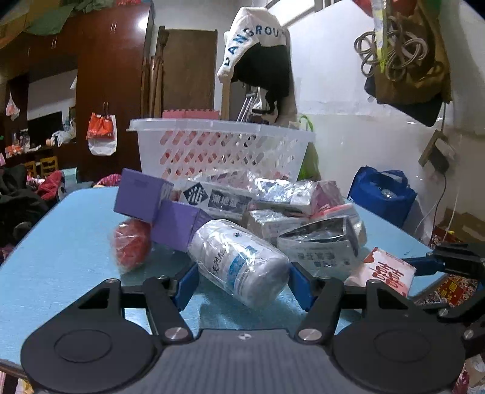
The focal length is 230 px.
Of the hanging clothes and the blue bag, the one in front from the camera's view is the blue bag.
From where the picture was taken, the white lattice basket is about 29 centimeters away.
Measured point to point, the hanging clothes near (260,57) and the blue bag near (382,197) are 111 centimeters apart.
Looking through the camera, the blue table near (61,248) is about 19 centimeters away.
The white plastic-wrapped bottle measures 4 centimeters across.
